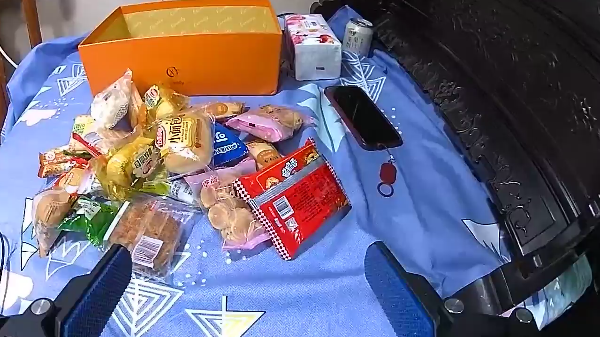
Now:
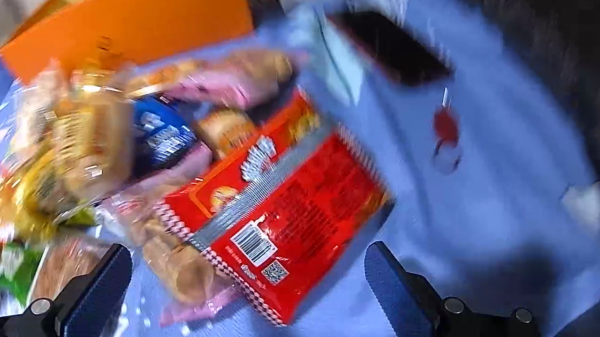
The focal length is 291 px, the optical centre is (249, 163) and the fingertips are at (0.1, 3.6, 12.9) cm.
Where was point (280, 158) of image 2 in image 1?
[299, 169]
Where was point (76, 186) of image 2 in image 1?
[174, 164]
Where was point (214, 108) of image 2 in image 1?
[252, 137]
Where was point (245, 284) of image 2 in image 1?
[272, 231]
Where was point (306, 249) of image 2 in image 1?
[306, 216]
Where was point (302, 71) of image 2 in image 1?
[307, 127]
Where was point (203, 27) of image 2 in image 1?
[245, 80]
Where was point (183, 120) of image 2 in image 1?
[241, 140]
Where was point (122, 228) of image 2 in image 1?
[193, 196]
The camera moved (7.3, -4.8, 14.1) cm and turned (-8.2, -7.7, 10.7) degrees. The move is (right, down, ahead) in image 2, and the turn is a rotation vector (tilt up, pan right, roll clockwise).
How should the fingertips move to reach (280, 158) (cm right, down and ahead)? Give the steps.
Match in image 1: (299, 169)
Lens distortion: small
Corrected for the turn = (299, 169) rotated by (8.2, 7.7, -10.7) degrees = (337, 113)
Shift in x = 337 - 280 = 57 px
Pixels from centre = 337 - 249 = 88 px
Depth = (focal length * move right - pixels from centre * move ahead) / shift = (291 * 7.3 - 88 * 14.1) / 57 = (2124.3 - 1240.8) / 57 = 883.5 / 57 = 15.5 cm
Right of the camera = (x - centre x) * depth / focal length = (280 - 249) * 15.5 / 291 = 1.7 cm
Down from the camera = (y - centre y) * depth / focal length = (158 - 163) * 15.5 / 291 = -0.3 cm
Offset = (right, down, depth) - fingertips = (1.7, -0.3, 15.5) - (0.1, 3.6, 12.9) = (1.6, -3.9, 2.6) cm
If I closed now, would that point be between the fingertips? no
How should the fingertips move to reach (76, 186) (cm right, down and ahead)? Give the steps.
Match in image 1: (174, 164)
Lens distortion: too large to triangulate
Depth by eye ~ 16.1 cm
Right of the camera ~ -11.1 cm
Down from the camera ~ 1.5 cm
Offset = (right, down, depth) - fingertips = (-11.1, 1.5, 16.1) - (0.1, 3.6, 12.9) = (-11.2, -2.1, 3.2) cm
If I closed now, would that point be between the fingertips? no
